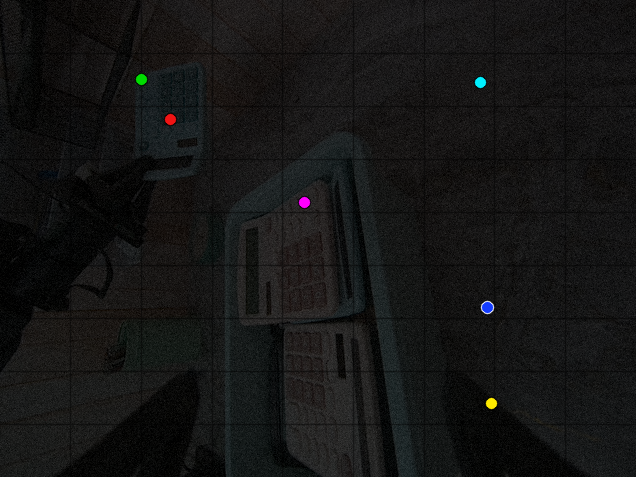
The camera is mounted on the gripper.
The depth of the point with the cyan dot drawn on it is 0.29 meters.
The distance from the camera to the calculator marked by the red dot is 0.36 meters.
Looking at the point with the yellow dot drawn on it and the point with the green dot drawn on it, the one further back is the point with the green dot drawn on it.
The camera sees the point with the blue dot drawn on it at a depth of 0.26 meters.
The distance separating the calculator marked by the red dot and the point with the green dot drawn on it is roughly 0.08 meters.
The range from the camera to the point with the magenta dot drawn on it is 0.27 meters.
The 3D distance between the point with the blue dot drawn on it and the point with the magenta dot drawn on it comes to 0.21 meters.
